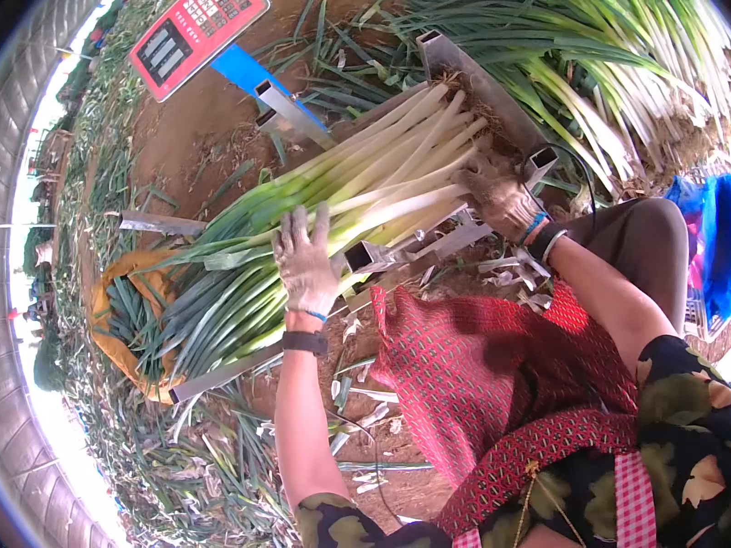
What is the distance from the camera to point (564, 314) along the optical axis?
1.554 ft

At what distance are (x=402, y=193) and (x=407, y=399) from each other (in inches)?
12.00

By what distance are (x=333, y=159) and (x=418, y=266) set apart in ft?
0.853

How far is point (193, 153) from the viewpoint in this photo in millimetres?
1058

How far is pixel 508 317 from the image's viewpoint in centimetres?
53.7

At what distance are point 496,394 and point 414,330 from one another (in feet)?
0.467

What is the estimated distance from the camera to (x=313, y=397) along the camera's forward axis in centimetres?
33.4

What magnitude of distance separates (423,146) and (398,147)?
0.152 feet

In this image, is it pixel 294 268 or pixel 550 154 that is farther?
pixel 294 268

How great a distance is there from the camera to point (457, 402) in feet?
1.028

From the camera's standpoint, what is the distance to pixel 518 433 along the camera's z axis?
24.0cm

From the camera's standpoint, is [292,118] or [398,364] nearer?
[398,364]

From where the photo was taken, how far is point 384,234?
49.3cm

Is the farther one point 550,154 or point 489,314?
point 489,314

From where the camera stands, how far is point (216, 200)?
1055 mm

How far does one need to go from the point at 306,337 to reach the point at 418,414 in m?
0.179

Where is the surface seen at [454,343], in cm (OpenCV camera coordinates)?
(11.2, 8.8, 33.5)

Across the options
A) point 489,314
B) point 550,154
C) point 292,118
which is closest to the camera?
point 550,154

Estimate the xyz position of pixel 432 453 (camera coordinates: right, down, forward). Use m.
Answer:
(0.101, 0.280, 0.365)

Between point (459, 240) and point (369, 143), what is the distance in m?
0.243

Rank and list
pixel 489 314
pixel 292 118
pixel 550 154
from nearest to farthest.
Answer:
pixel 550 154
pixel 292 118
pixel 489 314

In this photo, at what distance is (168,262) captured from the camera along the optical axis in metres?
0.580

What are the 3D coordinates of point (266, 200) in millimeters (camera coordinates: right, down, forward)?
(-207, -152, 545)
